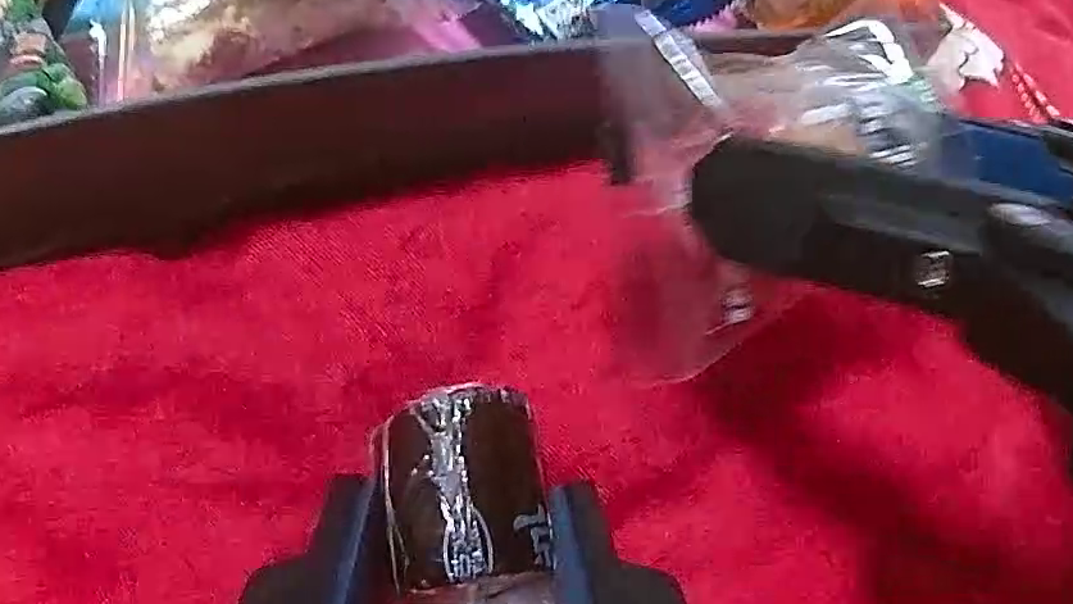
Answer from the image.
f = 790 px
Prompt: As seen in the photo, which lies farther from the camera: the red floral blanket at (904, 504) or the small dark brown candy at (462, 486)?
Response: the red floral blanket

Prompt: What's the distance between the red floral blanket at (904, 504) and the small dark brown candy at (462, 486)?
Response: about 10.0cm

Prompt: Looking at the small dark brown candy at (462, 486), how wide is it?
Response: about 2.4cm

